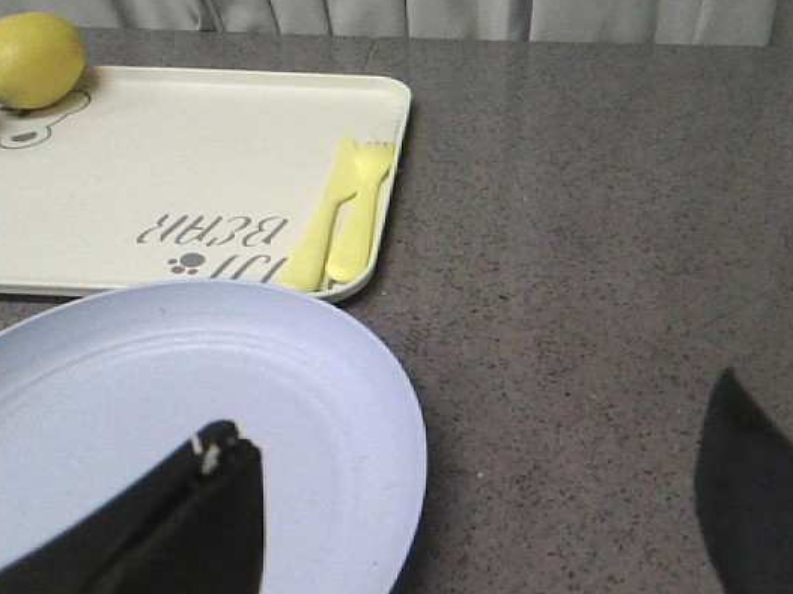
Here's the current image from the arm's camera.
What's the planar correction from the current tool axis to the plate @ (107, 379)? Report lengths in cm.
left by 17.0 centimetres, then down by 10.3 centimetres
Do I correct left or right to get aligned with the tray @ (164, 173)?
left
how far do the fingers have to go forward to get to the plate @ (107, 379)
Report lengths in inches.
approx. 8.3 inches
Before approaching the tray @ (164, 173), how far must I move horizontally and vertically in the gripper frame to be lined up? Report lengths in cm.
left by 20.1 centimetres, then down by 4.6 centimetres
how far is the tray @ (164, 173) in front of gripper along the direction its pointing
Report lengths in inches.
approx. 15.2 inches
